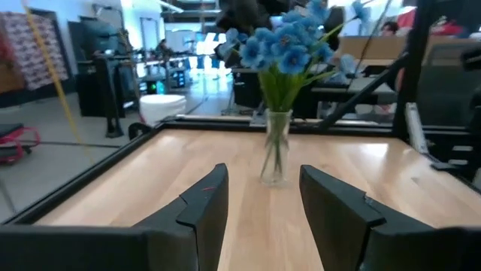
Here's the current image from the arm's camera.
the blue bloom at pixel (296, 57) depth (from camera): 31.9 cm.
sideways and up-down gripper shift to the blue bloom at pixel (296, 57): Right: 6.0 cm / up: 4.6 cm.
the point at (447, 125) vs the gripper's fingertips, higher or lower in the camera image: Higher.
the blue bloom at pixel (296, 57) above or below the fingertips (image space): Above.
